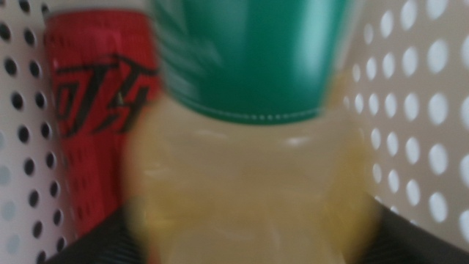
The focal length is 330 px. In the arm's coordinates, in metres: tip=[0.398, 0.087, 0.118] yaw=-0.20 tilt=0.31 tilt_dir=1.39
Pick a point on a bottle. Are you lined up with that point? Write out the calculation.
Bottle: at (246, 160)
Spot straight below the gripper: (242, 170)
Gap right in the picture ≈ 0.003 m
Gap up in the picture ≈ 0.005 m
Picture right, in the arm's axes = (cos(yaw), sin(yaw)) = (cos(-0.20), sin(-0.20)) = (0.980, -0.199)
Picture up, in the arm's axes = (-sin(yaw), cos(yaw)) = (0.199, 0.980)
Move = gap right · picture right + gap up · picture up = 0.003 · (0.980, -0.199) + 0.005 · (0.199, 0.980) = (0.004, 0.004) m
Goal = tip + move = (0.398, 0.087) + (0.004, 0.004) = (0.402, 0.091) m
Length of the move = √(0.004² + 0.004²) = 0.006 m
Lined up (within 0.02 m)? 0.006 < 0.02, so yes
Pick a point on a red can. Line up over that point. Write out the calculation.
Red can: at (98, 39)
Spot straight below the gripper: (242, 170)
Gap right in the picture ≈ -0.073 m
Gap up in the picture ≈ 0.080 m
Picture right, in the arm's axes = (cos(yaw), sin(yaw)) = (cos(-0.20), sin(-0.20)) = (0.980, -0.199)
Picture up, in the arm's axes = (-sin(yaw), cos(yaw)) = (0.199, 0.980)
Move = gap right · picture right + gap up · picture up = -0.073 · (0.980, -0.199) + 0.080 · (0.199, 0.980) = (-0.056, 0.093) m
Goal = tip + move = (0.398, 0.087) + (-0.056, 0.093) = (0.342, 0.180) m
Length of the move = √((-0.056)² + 0.093²) = 0.109 m
Lined up before the move (within 0.02 m)? 0.109 ≥ 0.02, so no
